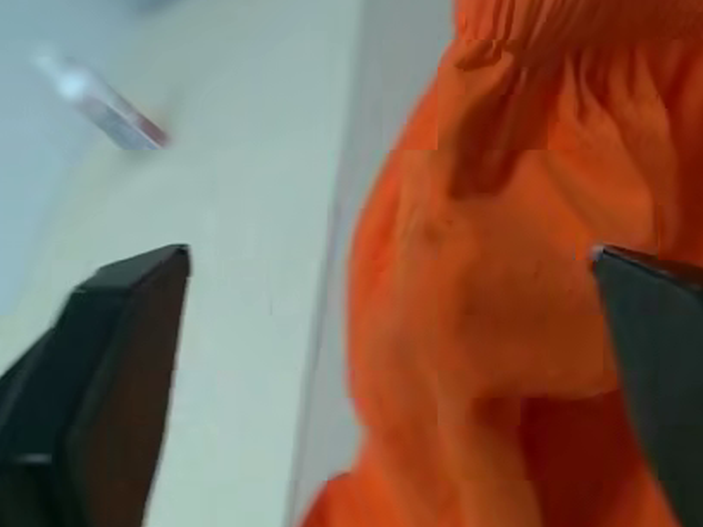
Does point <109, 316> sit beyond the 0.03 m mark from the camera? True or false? true
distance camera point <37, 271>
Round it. The camera sees point <37, 271> at a depth of 0.60 m.
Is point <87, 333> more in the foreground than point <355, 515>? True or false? true
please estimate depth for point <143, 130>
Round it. From the lens, point <143, 130> is about 0.60 m away.
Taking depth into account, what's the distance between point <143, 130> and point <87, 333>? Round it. The distance separating point <143, 130> and point <87, 333> is roughly 0.56 m.
